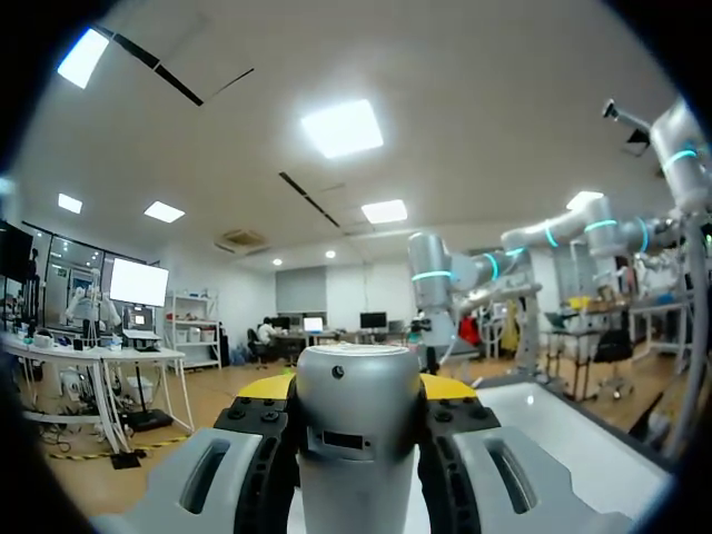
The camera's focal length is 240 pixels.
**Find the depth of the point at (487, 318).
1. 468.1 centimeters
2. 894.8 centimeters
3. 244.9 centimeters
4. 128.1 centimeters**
1

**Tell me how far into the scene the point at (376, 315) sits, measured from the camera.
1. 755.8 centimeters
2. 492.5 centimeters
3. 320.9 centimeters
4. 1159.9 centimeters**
2

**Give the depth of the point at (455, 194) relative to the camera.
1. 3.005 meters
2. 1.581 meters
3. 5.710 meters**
1

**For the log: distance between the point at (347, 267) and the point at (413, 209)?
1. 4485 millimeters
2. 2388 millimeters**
2

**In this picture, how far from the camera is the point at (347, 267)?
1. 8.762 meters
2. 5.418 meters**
2

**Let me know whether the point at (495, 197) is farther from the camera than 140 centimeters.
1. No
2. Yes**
2

